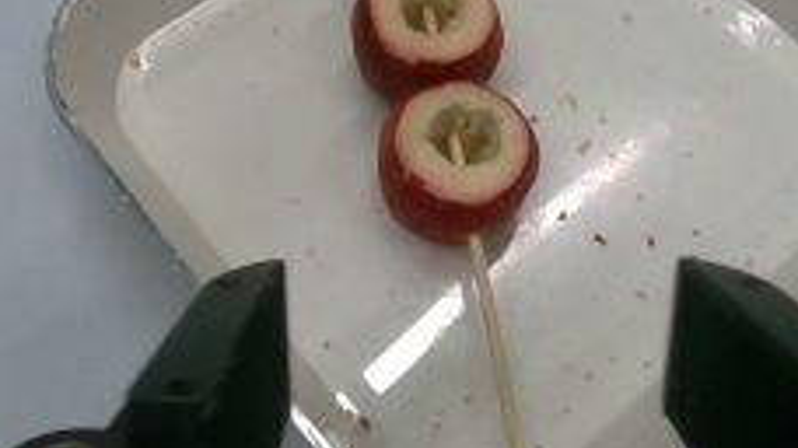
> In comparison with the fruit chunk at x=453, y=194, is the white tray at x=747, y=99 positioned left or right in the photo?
Right
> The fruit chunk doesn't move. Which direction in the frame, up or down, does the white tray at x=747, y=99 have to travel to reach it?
Down
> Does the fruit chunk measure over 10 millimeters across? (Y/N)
Y
